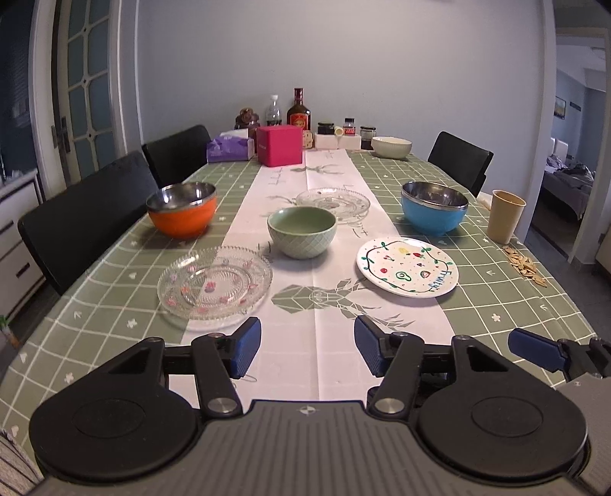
### The surface at column 470, row 181: less than 100 cm from camera? Write 1 for yes and 0 for no.
1

### Please give distance of the surface at column 61, row 267 from the surface at column 188, row 231. (in cm) Number only.
22.9

### Which object has the greater depth, the surface at column 531, row 187 or the surface at column 181, row 85?
surface at column 531, row 187

### what's the real distance the surface at column 181, row 85 to the surface at column 378, row 186
(in cm) Number only.
97.9

### The surface at column 378, row 186 is it farther from camera than the surface at column 61, row 267? Write 1 for yes and 0 for no.
1

